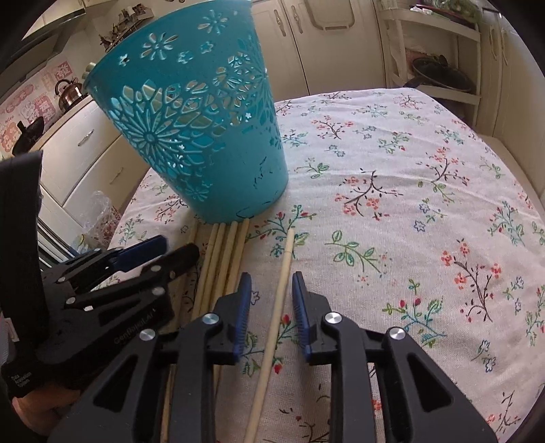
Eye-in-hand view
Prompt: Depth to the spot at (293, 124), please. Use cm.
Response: 26.0 centimetres

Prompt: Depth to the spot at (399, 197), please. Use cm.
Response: 14.8 centimetres

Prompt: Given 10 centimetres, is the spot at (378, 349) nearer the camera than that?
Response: yes

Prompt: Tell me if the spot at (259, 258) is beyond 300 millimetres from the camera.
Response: no

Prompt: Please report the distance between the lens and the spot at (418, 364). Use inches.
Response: 1.8 inches

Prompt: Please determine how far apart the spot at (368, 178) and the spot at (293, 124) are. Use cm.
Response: 14.4 centimetres

